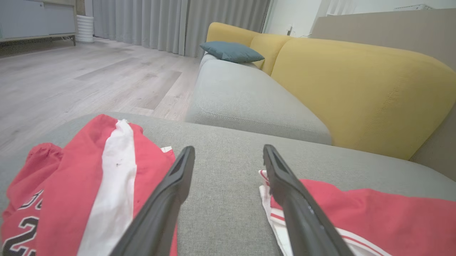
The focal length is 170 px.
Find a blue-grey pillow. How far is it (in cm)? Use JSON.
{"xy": [230, 52], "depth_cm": 153.4}
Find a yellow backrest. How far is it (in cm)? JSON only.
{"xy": [377, 91], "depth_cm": 56.4}
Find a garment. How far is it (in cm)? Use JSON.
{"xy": [83, 186], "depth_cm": 15.1}
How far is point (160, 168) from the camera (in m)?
0.217
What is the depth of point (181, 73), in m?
2.186
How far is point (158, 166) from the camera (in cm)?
21.9
